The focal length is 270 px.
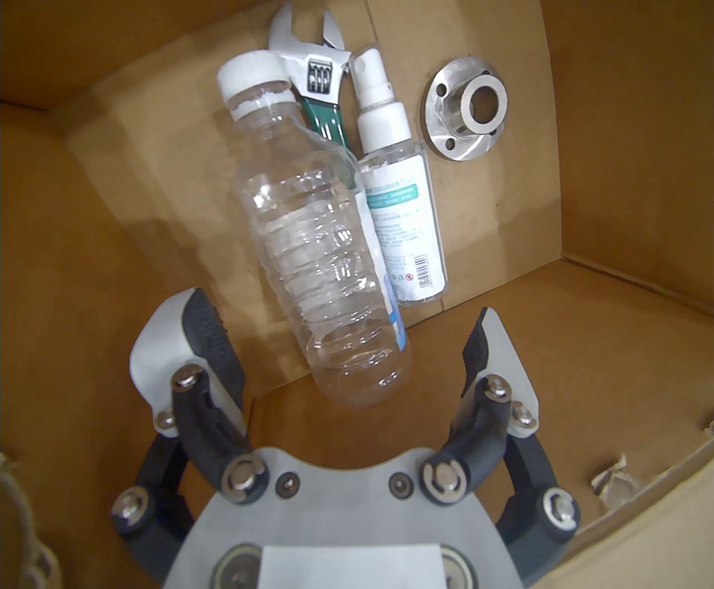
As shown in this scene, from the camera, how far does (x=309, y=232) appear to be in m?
0.12

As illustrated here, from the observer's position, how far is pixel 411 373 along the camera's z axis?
0.609ft

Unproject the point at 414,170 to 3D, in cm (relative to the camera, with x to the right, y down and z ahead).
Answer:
(3.7, -7.0, 14.4)

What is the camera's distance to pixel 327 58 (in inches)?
5.16

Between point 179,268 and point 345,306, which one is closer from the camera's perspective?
point 345,306

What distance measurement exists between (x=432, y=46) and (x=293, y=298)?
166mm

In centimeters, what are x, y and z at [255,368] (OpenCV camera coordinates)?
(-7.1, 5.4, 20.7)

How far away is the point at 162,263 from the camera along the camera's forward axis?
0.538ft

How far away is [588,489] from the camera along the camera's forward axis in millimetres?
103

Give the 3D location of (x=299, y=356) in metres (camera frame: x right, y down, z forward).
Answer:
(-0.037, 0.045, 0.211)

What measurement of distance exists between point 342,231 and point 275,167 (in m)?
0.04

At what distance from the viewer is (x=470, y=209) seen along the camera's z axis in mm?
189

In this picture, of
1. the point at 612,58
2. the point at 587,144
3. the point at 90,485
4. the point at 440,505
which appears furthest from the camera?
the point at 587,144

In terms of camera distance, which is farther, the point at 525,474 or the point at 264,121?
the point at 264,121

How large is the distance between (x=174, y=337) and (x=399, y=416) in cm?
13.3

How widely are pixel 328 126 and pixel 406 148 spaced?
0.04 m

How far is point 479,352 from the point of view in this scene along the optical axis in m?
0.10

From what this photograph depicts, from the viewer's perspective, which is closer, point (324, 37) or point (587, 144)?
point (324, 37)

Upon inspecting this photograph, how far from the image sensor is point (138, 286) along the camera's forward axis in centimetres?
14.9

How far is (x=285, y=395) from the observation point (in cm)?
21.2

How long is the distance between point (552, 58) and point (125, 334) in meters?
0.30

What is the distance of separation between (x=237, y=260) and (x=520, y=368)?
0.533 ft

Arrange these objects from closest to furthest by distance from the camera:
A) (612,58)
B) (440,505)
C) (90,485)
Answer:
(440,505) < (90,485) < (612,58)
